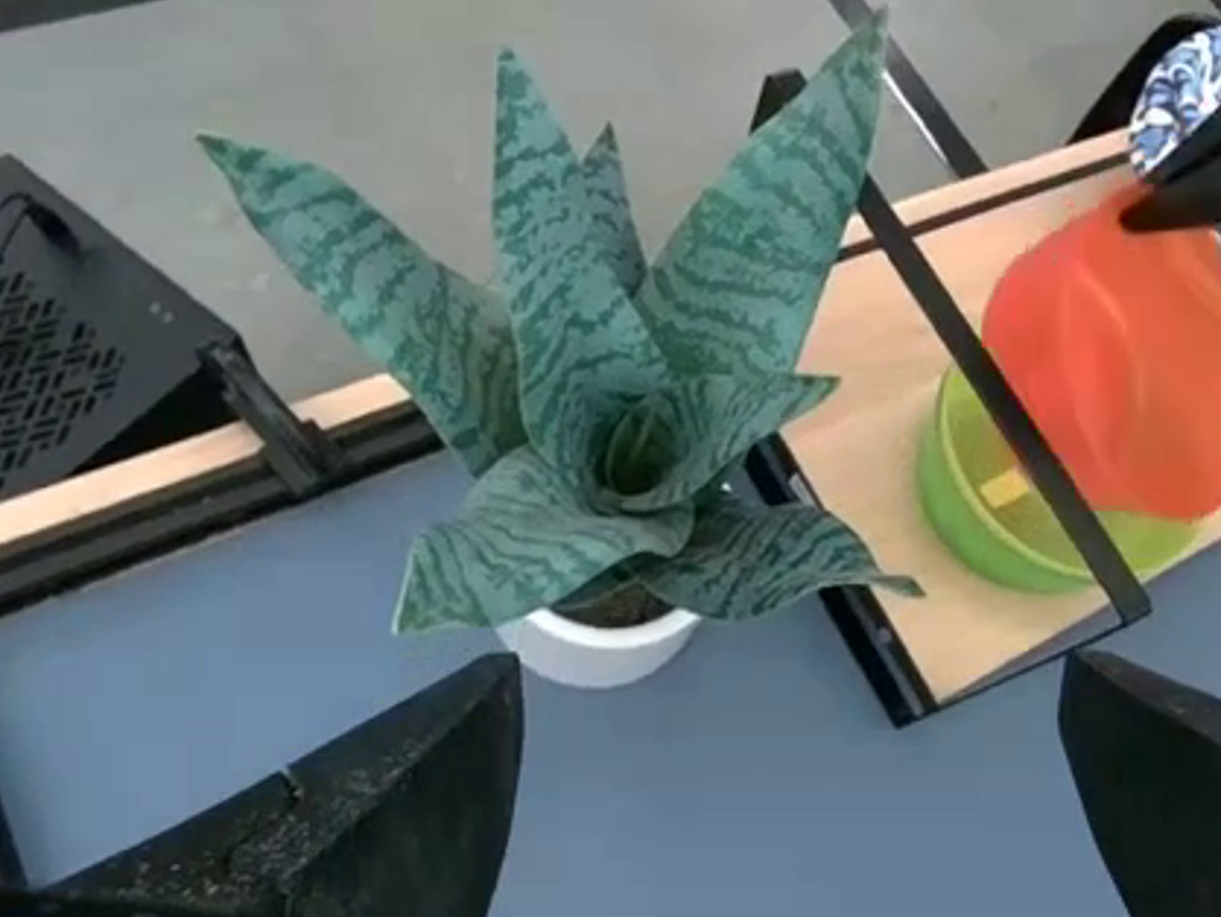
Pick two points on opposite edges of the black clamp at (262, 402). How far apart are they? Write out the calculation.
Real size ≈ 7.2 cm
Endpoints: (216, 343), (325, 484)
Apparent size = √((325 − 216)² + (484 − 343)²) = 178 px
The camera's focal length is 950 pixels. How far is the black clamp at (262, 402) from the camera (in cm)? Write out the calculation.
Depth = focal length × real size / apparent size = 950 × 7.2 / 178 = 38.4 cm
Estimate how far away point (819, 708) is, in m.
0.426
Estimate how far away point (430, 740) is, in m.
0.081
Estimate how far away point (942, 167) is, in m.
1.862
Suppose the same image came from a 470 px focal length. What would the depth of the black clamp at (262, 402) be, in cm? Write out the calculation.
Depth = focal length × real size / apparent size = 470 × 7.2 / 178 = 19.0 cm
